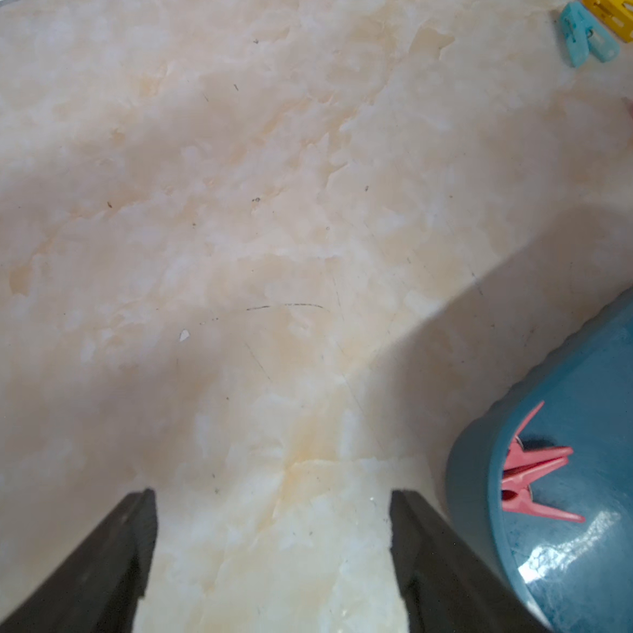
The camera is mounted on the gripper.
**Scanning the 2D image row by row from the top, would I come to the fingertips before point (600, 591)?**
yes

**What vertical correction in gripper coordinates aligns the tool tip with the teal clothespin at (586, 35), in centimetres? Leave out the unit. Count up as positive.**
+13.6

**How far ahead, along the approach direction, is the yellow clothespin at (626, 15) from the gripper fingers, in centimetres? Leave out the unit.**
29.8

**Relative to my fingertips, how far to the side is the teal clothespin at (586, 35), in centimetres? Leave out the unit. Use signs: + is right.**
+25.1

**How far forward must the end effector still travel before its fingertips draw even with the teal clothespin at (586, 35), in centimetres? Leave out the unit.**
28.5

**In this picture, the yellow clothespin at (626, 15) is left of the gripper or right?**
right

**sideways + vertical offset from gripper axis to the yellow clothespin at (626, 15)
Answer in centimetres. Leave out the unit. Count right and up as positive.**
[+28.8, +15.1]

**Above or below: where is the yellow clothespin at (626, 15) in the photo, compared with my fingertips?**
above

